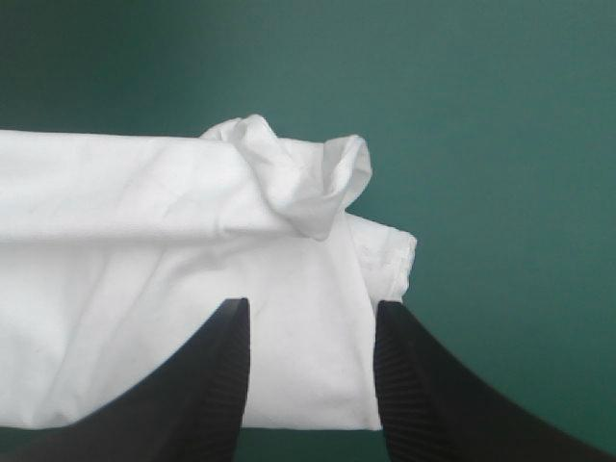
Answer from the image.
Query: Would you say the point at (27,89) sits under 40cm away from the camera?
a: Yes b: No
Result: a
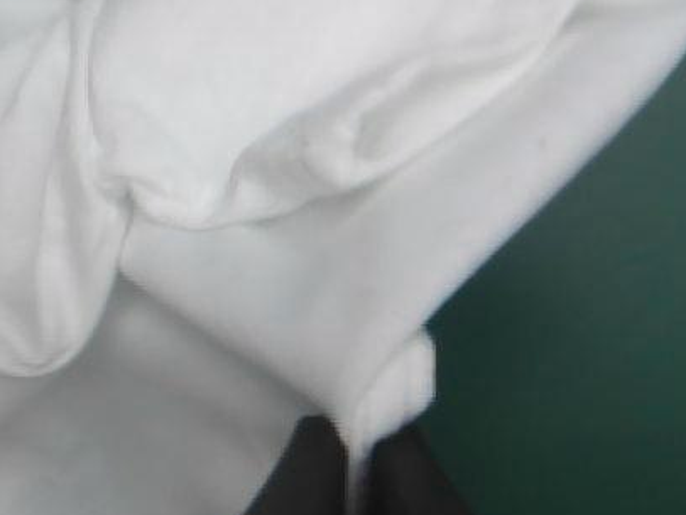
Query: Would you say the point at (592,477) sits under 10cm away from the camera?
a: Yes b: No
Result: b
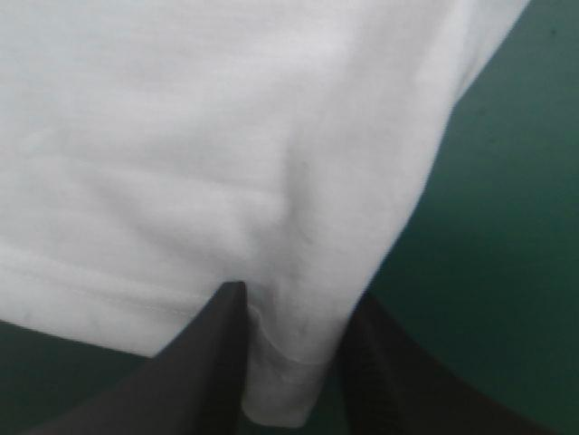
Query: Would you say the point at (290,73) sits under 20cm away from the camera?
a: No b: Yes
Result: b
